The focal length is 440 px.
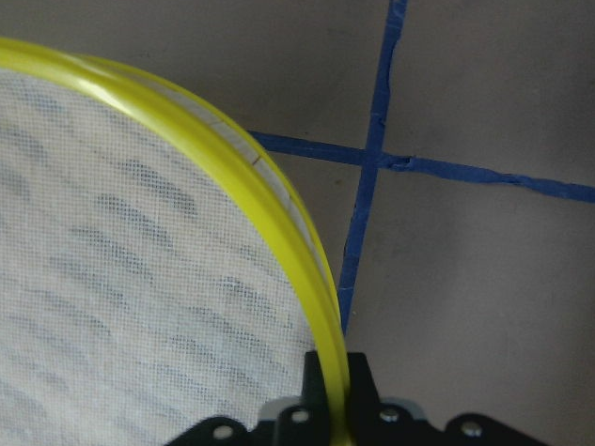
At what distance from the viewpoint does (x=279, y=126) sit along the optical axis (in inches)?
10.25

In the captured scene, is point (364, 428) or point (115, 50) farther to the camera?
point (115, 50)

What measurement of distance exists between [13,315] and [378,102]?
0.209 m

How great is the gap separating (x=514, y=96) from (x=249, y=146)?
19.7 centimetres

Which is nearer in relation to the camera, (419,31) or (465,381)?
(419,31)

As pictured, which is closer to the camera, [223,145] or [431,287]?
[223,145]

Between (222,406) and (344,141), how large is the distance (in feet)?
0.537

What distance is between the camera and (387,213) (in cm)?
27.0

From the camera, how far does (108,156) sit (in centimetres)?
13.9

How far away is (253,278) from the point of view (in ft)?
0.477

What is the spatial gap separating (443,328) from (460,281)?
33mm

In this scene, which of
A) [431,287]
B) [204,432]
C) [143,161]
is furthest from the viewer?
[431,287]

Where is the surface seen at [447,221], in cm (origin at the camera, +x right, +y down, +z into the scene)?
(9.4, -0.1, 27.2)

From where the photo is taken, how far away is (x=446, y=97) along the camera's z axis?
25.7cm

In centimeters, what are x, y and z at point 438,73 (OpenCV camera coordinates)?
(8.2, -8.7, 25.5)

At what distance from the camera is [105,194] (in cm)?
14.4

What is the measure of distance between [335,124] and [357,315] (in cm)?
12.2

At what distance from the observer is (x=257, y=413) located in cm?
16.1

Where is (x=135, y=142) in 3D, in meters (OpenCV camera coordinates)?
(-0.050, -0.025, 0.136)

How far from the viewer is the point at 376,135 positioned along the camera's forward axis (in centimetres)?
26.1

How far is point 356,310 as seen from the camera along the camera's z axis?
28.3 cm

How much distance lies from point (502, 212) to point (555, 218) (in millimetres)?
34

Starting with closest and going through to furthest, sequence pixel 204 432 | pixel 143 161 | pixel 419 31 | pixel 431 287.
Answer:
pixel 204 432 → pixel 143 161 → pixel 419 31 → pixel 431 287
